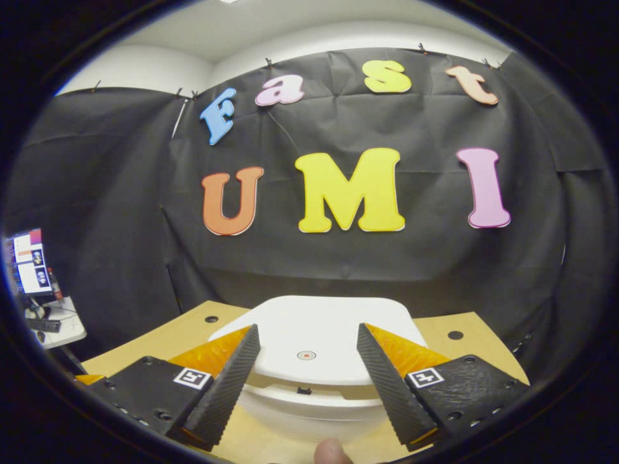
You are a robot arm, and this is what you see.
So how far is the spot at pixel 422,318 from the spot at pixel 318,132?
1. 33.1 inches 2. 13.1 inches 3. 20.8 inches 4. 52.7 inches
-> 1. 33.1 inches
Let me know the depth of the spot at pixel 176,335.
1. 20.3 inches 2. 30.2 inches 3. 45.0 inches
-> 1. 20.3 inches
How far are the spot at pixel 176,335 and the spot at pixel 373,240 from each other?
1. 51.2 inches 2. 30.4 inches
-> 2. 30.4 inches
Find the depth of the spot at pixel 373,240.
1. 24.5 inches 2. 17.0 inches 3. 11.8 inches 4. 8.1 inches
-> 1. 24.5 inches
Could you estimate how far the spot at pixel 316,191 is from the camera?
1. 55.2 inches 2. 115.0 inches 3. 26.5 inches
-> 3. 26.5 inches
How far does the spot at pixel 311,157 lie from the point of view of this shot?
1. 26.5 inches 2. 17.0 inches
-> 1. 26.5 inches
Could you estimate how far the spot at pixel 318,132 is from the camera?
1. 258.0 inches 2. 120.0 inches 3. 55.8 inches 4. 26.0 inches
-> 4. 26.0 inches
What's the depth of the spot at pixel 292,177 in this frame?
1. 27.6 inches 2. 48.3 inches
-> 1. 27.6 inches
